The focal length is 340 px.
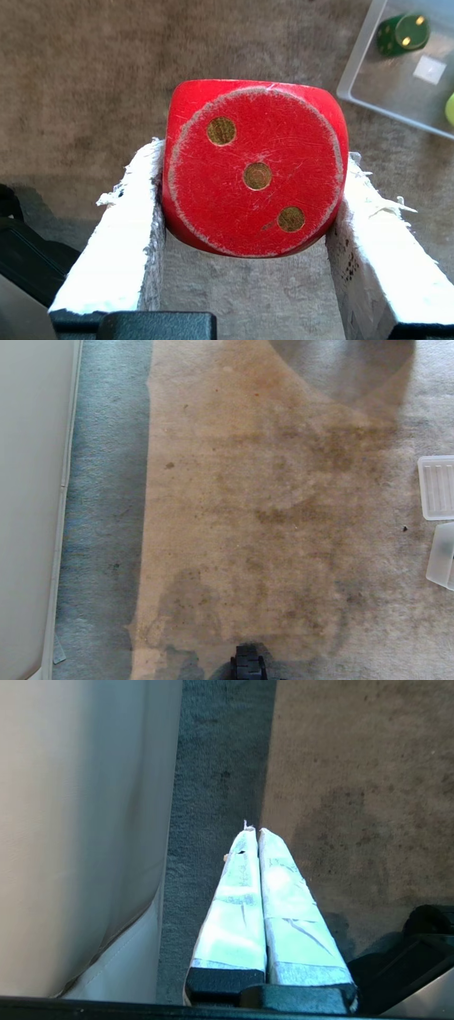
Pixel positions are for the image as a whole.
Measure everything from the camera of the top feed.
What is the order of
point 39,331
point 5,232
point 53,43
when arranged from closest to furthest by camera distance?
point 39,331 → point 5,232 → point 53,43

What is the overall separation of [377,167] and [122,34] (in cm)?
43.5

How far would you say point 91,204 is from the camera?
1.716 ft

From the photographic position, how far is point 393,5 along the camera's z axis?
0.48m

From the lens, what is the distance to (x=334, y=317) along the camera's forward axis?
0.57 meters

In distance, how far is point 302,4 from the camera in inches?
19.24

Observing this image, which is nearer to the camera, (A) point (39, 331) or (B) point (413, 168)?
(A) point (39, 331)

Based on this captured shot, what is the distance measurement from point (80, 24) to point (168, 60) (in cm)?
13.6

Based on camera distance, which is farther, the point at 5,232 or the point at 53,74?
the point at 53,74

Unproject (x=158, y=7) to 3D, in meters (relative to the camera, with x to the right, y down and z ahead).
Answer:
(-0.100, -0.235, 0.481)

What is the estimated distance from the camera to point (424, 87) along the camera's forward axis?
51.4cm

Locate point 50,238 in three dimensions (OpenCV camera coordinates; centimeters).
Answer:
(-28.8, 11.2, 53.2)

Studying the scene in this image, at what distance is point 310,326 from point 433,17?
51.7 centimetres

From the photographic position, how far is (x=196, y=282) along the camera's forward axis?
21.73 inches

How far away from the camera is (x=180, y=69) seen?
0.50 meters

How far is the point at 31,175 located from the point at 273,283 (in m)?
0.43

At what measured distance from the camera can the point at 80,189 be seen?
520 mm
